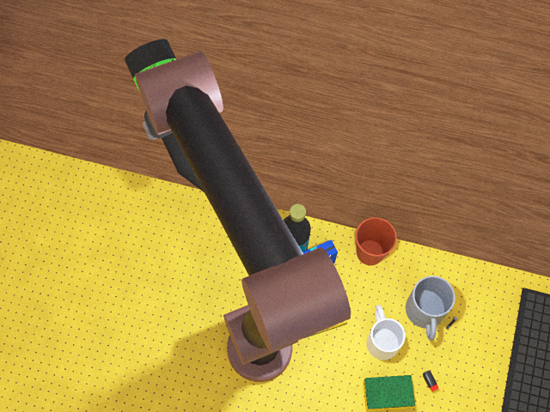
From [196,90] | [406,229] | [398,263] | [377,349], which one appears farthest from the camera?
[406,229]

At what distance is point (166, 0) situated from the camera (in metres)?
3.091

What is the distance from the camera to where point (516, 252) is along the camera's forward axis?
2790 millimetres

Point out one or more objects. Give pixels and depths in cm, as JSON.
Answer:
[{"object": "mug", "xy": [385, 336], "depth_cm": 186.5}, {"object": "plug", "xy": [430, 380], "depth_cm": 182.1}]

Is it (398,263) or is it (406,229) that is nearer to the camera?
(398,263)

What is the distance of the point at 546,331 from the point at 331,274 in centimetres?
90.2

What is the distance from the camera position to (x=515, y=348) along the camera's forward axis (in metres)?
1.852

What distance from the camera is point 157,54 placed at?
1.658 metres

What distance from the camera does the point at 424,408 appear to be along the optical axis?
1818 mm

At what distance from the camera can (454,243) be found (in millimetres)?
2797

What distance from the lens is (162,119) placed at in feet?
4.555

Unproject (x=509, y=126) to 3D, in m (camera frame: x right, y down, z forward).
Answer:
(0.754, -0.256, 2.948)

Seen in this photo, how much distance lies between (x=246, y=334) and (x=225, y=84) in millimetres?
1542

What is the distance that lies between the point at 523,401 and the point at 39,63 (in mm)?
1925

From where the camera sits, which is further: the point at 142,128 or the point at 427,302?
the point at 142,128

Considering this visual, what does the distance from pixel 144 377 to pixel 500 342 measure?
725mm

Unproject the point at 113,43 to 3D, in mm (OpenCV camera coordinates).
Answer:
(-532, -538, 3025)

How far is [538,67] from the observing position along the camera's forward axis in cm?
303.1
